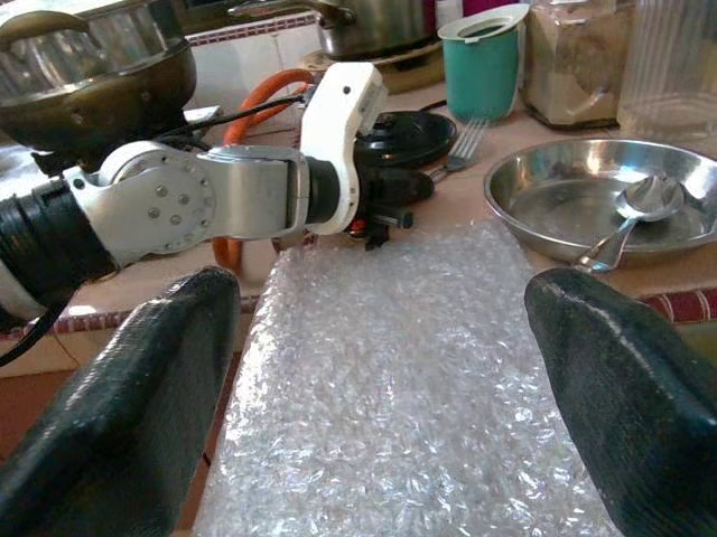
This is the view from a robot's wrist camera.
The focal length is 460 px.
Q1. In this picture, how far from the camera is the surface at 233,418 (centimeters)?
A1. About 23.0 cm

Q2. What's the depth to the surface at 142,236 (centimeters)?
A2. About 23.3 cm

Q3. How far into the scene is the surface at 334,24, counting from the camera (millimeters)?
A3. About 657 mm

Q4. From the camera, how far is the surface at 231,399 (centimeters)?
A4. About 24.3 cm

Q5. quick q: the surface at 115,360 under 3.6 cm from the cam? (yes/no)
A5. No

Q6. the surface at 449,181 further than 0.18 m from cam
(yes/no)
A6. Yes

